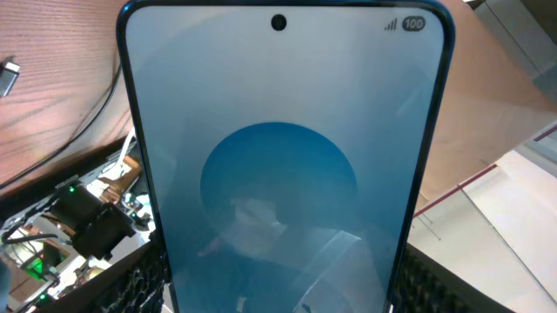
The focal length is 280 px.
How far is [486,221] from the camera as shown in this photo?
2454mm

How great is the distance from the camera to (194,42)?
0.221 ft

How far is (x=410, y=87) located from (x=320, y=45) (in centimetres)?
2.4

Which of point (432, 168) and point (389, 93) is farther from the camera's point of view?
point (432, 168)

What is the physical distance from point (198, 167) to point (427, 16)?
6.7cm

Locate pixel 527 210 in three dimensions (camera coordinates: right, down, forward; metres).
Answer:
(1.854, 0.406, 2.098)

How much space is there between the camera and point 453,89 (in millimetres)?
785

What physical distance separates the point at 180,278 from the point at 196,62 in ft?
0.225

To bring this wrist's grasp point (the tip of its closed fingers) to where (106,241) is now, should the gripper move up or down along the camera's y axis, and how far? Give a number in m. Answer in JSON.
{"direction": "down", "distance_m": 0.103}

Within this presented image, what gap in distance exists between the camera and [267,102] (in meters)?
0.072

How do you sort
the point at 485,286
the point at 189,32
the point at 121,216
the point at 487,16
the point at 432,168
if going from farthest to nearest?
the point at 485,286 → the point at 432,168 → the point at 487,16 → the point at 121,216 → the point at 189,32

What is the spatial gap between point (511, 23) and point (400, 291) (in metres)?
0.924

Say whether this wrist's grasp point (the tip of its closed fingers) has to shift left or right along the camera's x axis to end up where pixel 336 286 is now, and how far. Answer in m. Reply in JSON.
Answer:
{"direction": "right", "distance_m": 0.019}

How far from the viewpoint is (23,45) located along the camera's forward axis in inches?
8.91

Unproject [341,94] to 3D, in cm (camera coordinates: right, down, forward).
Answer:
(1.5, -1.6, 7.0)

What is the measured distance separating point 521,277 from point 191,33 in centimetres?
275.0

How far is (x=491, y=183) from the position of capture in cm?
250.1

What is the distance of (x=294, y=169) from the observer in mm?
79

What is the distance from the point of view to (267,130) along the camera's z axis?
7.5cm

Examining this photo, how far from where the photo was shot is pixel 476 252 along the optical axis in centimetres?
237.8

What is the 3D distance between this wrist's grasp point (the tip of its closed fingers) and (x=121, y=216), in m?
0.469

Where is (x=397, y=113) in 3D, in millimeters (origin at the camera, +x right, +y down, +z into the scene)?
(29, -11, 71)

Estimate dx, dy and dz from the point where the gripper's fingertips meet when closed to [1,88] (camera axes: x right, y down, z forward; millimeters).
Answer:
(-233, -91, 140)

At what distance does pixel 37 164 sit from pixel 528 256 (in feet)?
8.988

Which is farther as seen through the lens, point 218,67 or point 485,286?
point 485,286

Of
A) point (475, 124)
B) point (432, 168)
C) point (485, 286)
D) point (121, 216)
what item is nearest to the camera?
point (121, 216)

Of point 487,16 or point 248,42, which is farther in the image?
point 487,16
